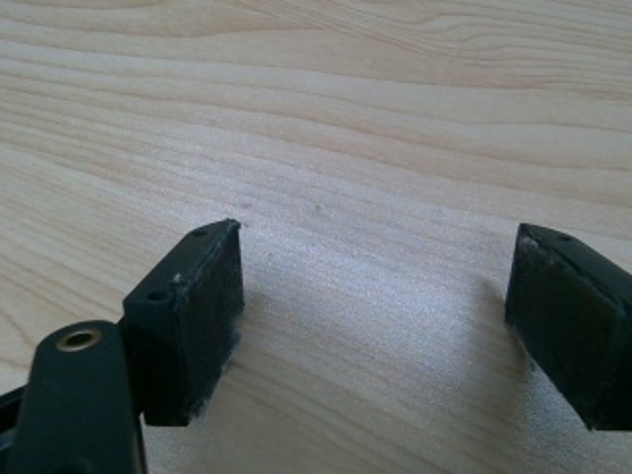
Relative to the camera, the point at 6,36 is deeper than the point at 451,263 by 2 inches.
In camera coordinates, the point at 245,346 has a depth of 4 inches.
The distance between the lens and the point at 463,413 is 4 inches.
